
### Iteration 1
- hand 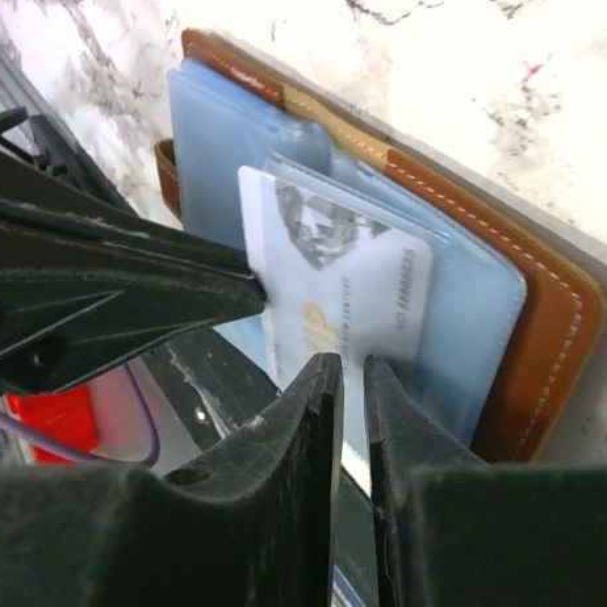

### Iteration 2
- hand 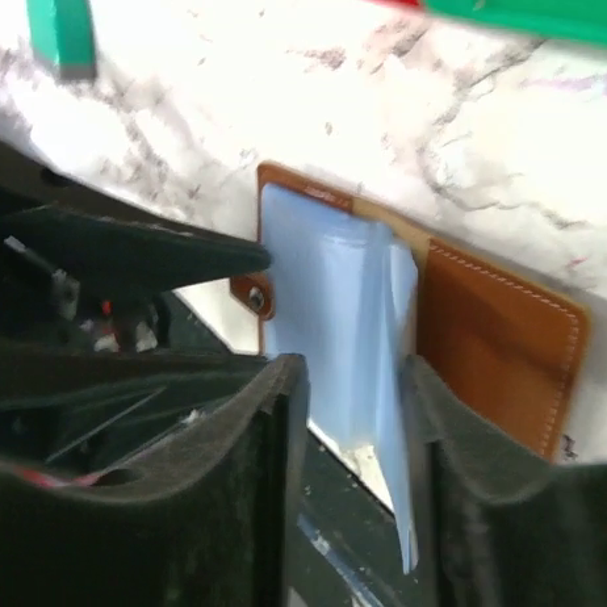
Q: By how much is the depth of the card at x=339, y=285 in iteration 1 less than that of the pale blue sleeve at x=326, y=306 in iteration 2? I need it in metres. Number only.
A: 0.070
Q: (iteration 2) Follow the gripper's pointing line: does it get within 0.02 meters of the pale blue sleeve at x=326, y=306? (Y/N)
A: N
